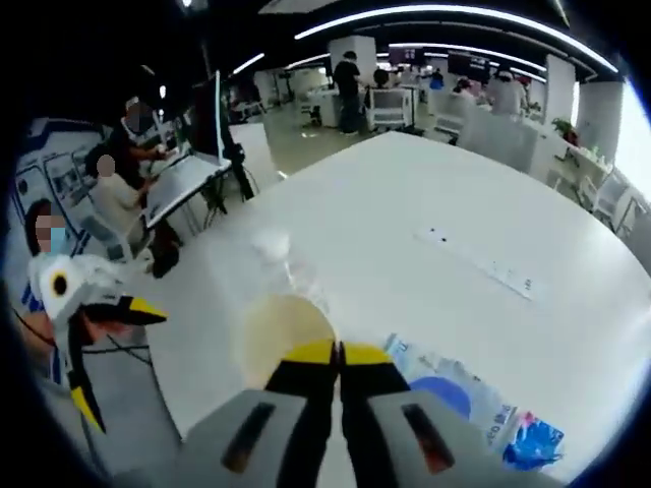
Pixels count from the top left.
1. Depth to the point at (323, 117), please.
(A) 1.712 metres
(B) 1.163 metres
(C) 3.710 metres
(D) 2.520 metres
(C) 3.710 metres
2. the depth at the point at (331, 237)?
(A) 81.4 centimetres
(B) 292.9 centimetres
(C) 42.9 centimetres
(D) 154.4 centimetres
(C) 42.9 centimetres
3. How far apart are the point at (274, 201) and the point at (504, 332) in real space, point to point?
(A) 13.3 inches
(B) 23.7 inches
(B) 23.7 inches
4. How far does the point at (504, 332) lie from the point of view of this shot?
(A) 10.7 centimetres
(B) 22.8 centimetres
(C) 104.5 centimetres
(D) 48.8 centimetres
(B) 22.8 centimetres
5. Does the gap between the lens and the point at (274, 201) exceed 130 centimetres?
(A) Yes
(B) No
(B) No
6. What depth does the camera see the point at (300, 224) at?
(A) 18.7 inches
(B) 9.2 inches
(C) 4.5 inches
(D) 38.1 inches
(A) 18.7 inches
